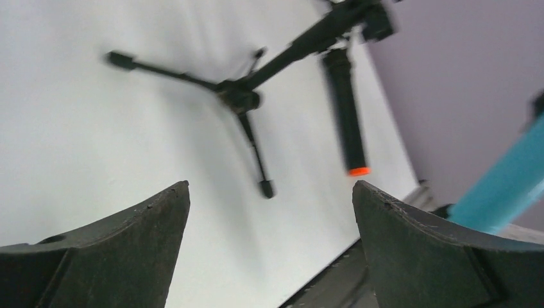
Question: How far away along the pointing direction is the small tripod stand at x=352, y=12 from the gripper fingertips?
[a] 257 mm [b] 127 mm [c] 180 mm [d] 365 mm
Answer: [b] 127 mm

